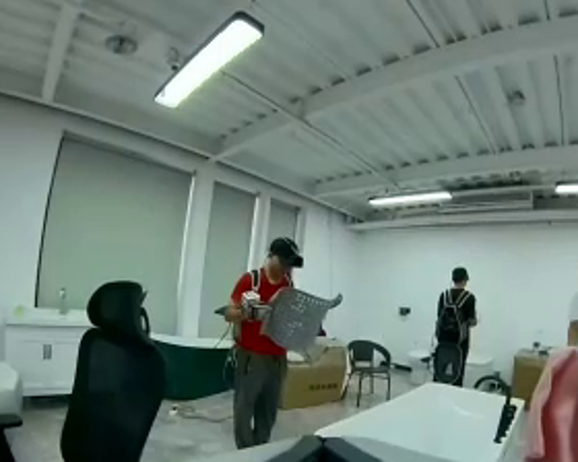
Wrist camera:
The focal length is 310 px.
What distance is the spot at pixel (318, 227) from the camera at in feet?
17.4 ft

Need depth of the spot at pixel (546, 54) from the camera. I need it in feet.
4.6 ft

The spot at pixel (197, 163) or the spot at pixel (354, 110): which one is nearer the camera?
the spot at pixel (354, 110)

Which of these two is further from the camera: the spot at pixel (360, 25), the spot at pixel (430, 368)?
the spot at pixel (430, 368)

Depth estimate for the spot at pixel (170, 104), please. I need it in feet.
7.8 ft

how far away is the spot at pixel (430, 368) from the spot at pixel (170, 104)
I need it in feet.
14.1 ft

